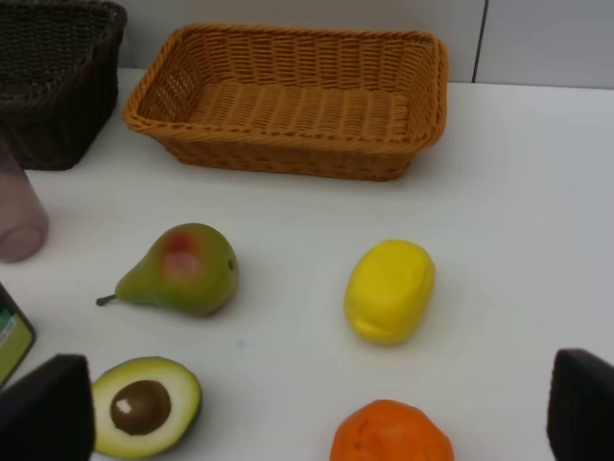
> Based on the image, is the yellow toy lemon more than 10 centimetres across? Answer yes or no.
no
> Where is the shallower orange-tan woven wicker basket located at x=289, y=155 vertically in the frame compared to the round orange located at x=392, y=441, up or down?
up
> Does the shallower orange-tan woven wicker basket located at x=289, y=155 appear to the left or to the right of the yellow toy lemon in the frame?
left
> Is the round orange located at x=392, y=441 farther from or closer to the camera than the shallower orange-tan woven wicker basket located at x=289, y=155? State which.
closer
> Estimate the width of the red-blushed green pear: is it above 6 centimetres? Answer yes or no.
yes
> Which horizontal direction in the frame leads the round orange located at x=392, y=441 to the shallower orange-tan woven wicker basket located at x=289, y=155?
left
